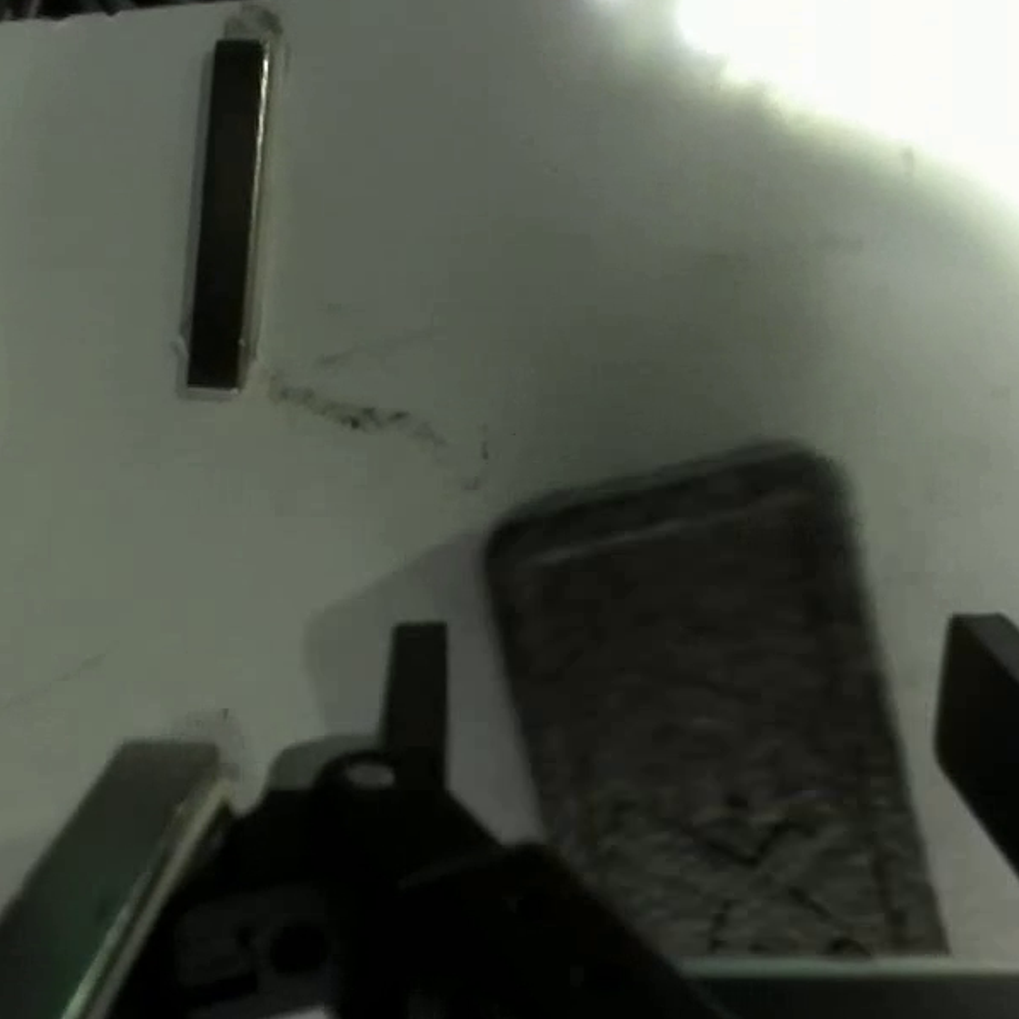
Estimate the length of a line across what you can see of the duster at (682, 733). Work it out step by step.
Actual size ≈ 6.0 cm
Edge pixels: (527, 767), (886, 690)
Size in pixels = √((886 − 527)² + (767 − 690)²) = 367 px
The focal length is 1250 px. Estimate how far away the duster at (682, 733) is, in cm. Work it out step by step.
Distance from the camera = focal length × actual size ÷ size in pixels = 1250 × 6.0 ÷ 367 = 20.4 cm
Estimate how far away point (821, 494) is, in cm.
20.5
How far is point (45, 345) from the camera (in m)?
0.232
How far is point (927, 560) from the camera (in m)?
0.202
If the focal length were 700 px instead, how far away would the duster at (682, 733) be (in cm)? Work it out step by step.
Distance from the camera = focal length × actual size ÷ size in pixels = 700 × 6.0 ÷ 367 = 11.4 cm
